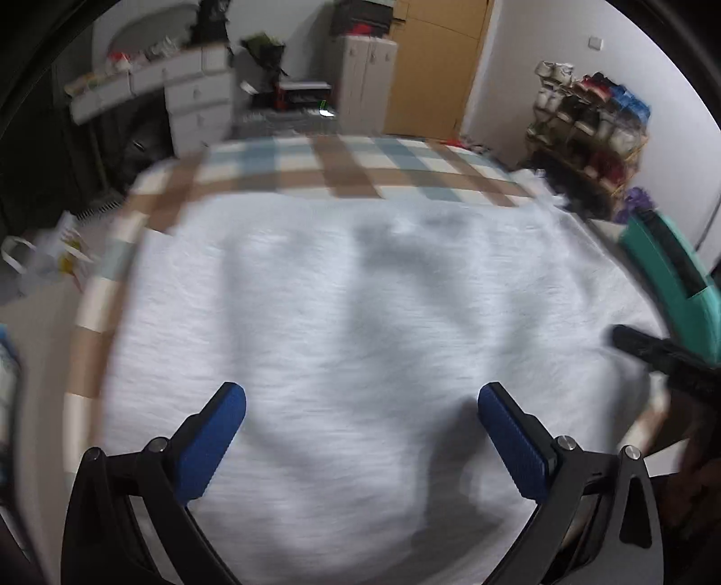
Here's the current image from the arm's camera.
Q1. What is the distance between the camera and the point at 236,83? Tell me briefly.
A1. Approximately 0.939 m.

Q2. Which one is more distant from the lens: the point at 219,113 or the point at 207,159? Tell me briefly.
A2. The point at 219,113 lies farther out.

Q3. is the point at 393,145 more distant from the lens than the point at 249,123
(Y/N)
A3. N

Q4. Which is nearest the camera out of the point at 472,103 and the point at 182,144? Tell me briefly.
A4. The point at 182,144 is nearer.

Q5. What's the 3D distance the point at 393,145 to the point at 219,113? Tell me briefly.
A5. I get 1.050 m.

